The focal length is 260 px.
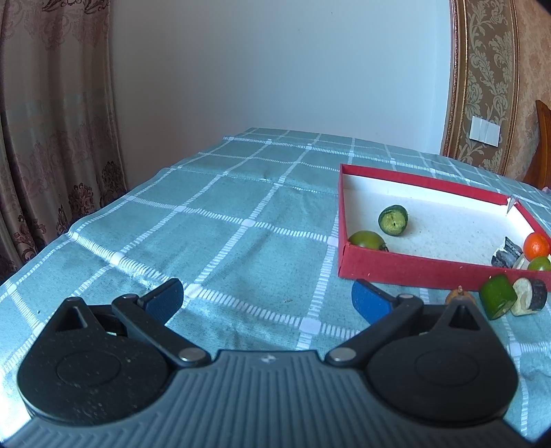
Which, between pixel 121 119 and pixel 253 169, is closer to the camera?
pixel 253 169

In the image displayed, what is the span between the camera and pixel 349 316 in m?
0.166

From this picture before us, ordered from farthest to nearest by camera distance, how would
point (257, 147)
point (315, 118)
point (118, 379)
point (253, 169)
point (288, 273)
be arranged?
point (315, 118) → point (257, 147) → point (253, 169) → point (288, 273) → point (118, 379)

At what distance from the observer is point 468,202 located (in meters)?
0.302

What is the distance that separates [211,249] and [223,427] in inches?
7.74

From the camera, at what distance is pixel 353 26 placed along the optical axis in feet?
2.067

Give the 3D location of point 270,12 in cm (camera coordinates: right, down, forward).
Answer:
(0.9, -67.1, 63.9)

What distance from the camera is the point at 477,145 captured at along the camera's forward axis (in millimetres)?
699

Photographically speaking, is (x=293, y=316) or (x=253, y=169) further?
(x=253, y=169)

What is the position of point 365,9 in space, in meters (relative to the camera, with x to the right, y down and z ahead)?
(0.324, -0.691, 0.588)

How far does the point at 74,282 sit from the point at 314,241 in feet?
0.756

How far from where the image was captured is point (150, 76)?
0.752 meters

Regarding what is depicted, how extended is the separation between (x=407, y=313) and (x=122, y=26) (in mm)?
1106

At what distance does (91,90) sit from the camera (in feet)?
2.291

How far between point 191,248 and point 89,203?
2.584ft

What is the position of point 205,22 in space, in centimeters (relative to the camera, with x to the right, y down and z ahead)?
(-21.0, -65.8, 66.1)

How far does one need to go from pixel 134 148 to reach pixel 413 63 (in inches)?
42.40

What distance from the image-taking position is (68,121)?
0.608 m

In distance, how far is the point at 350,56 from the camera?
0.685m

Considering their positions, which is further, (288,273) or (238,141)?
(238,141)

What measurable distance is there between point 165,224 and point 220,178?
13.0 centimetres

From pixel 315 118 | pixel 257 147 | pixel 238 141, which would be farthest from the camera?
pixel 315 118

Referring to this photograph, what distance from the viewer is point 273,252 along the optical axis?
0.230m
